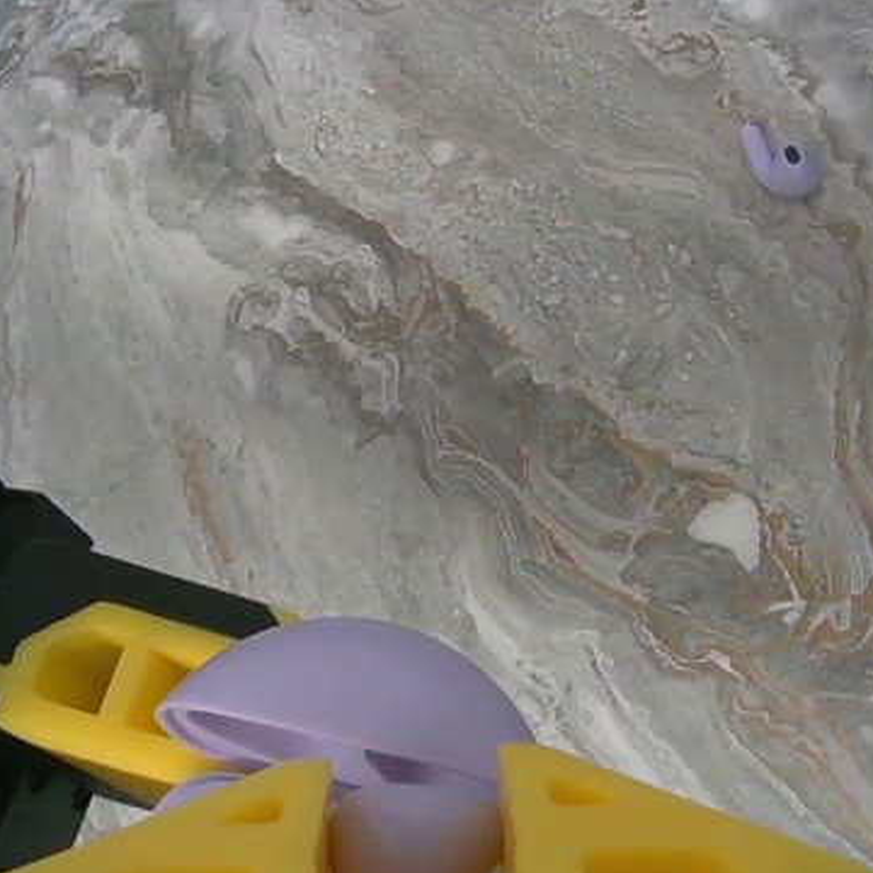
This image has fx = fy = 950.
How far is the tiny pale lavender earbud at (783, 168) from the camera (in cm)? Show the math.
Real size: about 2.5 cm
Endpoints: (745, 149), (819, 186)
Size in the image = sqrt((819 - 745)^2 + (186 - 149)^2) = 83 px
Depth = focal length * real size / size in the image = 950 * 2.5 / 83 = 28.6 cm
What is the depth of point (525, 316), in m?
0.32
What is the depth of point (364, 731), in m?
0.10
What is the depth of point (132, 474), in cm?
40.3
